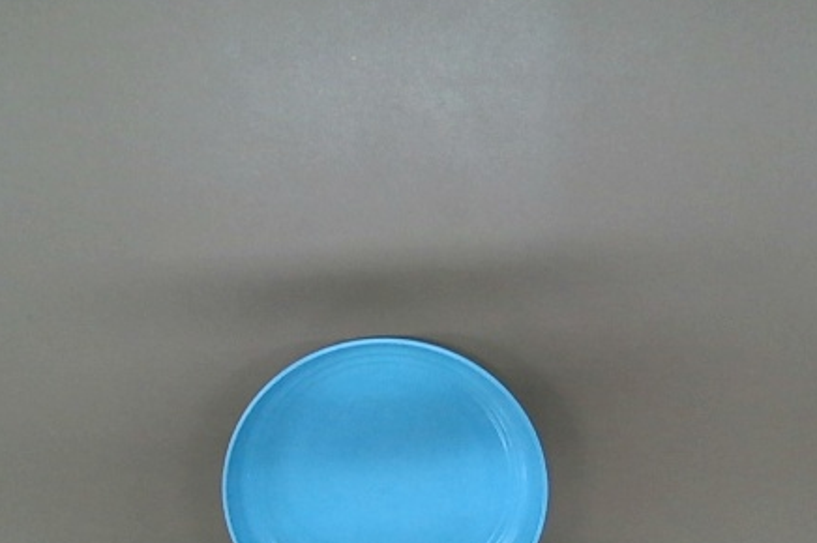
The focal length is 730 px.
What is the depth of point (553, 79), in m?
0.42
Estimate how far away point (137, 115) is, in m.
0.42
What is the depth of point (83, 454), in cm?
46.1
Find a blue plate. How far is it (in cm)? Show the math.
Position in the image: (385, 478)
Edge pixels: (223, 489), (546, 489)
Size in the image = 546 − 223 = 323 px
Physical size ≈ 19.6 cm
Distance from the camera = focal length × physical size ÷ size in the image = 730 × 19.6 ÷ 323 = 44.3 cm
